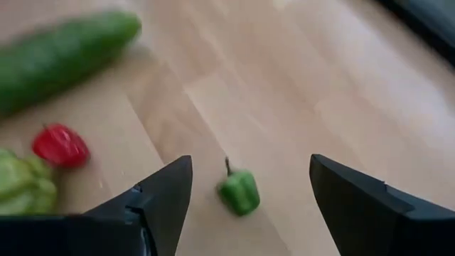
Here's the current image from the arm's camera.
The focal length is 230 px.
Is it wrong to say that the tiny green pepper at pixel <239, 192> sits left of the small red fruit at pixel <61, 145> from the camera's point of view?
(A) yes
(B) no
A
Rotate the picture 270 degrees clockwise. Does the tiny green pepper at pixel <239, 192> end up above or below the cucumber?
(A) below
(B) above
B
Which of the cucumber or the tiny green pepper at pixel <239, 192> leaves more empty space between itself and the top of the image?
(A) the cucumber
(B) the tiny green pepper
B
